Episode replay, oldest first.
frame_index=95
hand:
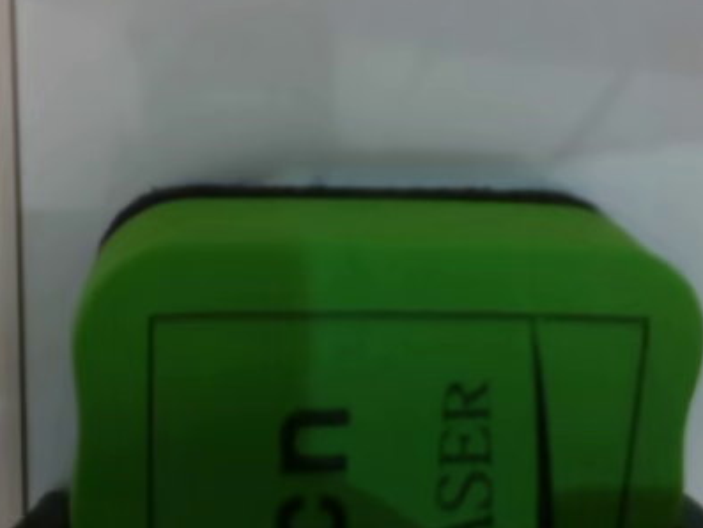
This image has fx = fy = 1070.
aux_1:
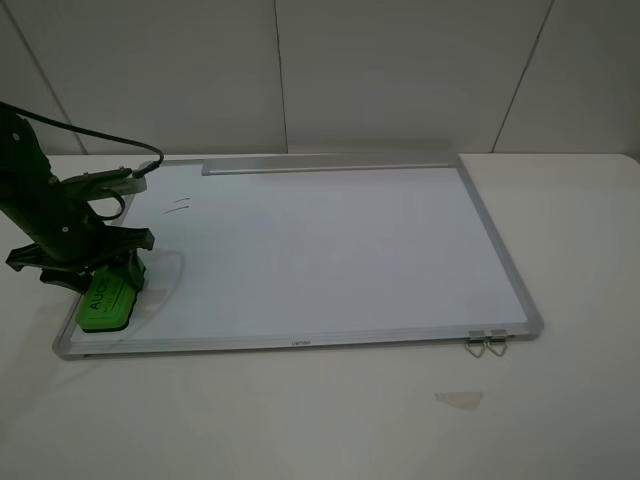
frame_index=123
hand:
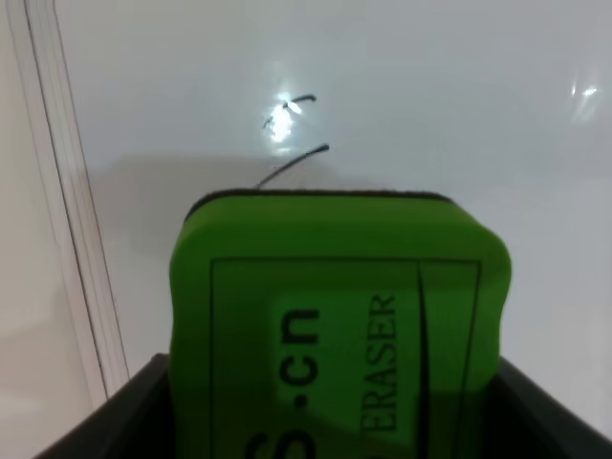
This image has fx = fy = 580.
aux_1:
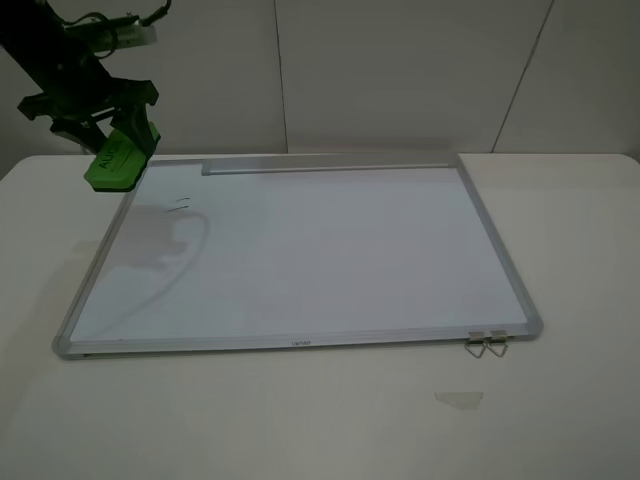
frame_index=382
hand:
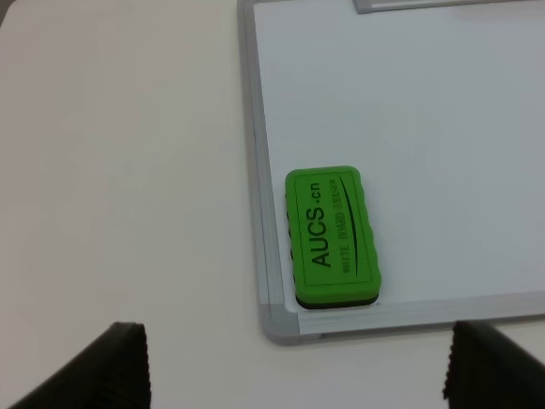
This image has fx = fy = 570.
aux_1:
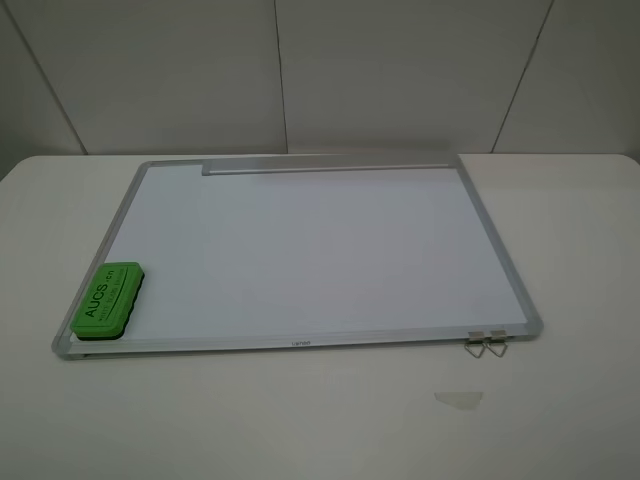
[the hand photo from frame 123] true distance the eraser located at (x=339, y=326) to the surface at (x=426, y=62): 19.1 cm
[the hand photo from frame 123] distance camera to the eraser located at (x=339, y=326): 9.5 cm
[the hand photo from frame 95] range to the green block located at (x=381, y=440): 9.5 cm
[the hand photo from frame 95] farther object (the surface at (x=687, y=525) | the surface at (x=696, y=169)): the surface at (x=696, y=169)
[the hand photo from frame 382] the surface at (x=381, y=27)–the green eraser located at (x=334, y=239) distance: 28.0 cm
